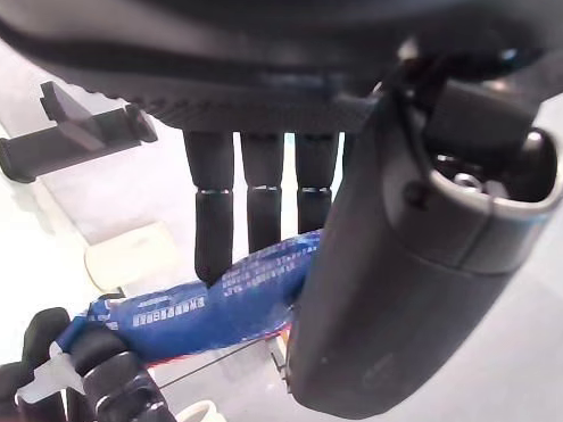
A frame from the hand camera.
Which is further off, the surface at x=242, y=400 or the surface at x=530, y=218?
surface at x=242, y=400
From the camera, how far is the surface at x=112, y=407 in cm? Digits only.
10
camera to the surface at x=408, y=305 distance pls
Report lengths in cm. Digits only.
6
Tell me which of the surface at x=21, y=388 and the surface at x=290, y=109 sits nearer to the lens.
surface at x=290, y=109
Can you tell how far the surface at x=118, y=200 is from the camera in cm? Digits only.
59
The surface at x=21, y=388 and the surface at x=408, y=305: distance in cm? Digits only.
13
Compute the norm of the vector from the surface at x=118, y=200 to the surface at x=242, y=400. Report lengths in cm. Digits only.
53
